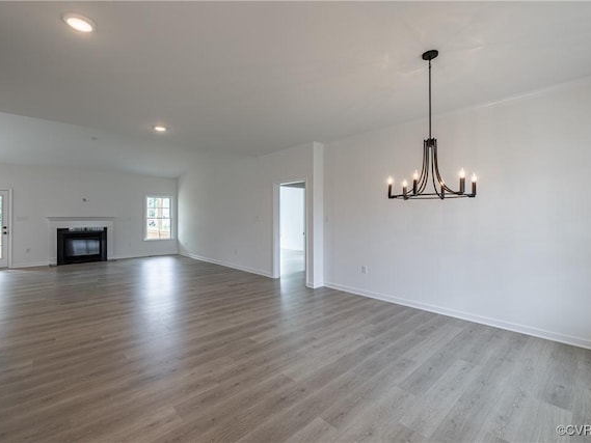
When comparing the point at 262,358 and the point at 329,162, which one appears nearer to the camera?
the point at 262,358

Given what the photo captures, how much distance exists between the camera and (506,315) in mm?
3445

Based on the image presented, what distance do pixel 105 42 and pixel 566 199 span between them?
4.41 m

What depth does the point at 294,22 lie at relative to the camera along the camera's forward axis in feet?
6.56

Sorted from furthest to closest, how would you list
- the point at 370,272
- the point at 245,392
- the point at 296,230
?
1. the point at 296,230
2. the point at 370,272
3. the point at 245,392

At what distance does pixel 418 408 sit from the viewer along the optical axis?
6.74ft

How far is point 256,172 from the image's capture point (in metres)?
6.60

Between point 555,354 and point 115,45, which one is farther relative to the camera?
point 555,354

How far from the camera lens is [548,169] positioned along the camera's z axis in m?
3.15

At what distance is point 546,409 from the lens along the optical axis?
6.78 ft

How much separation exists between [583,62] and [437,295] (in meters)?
2.81

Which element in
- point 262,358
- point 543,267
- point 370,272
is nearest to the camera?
point 262,358

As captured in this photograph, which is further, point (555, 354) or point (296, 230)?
point (296, 230)

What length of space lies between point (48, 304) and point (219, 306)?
2.52 m

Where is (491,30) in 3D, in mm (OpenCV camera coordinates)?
(1401, -1367, 2138)

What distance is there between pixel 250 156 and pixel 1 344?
192 inches

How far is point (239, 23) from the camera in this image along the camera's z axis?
200 centimetres

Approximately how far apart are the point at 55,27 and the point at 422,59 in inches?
109

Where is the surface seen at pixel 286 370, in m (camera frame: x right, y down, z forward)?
(-0.08, 1.27, 2.50)

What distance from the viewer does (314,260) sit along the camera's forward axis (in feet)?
17.5

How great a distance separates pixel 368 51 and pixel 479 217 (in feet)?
8.02

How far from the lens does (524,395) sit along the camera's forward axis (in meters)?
2.22

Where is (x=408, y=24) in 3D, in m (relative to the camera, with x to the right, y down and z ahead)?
(0.78, -1.37, 2.06)
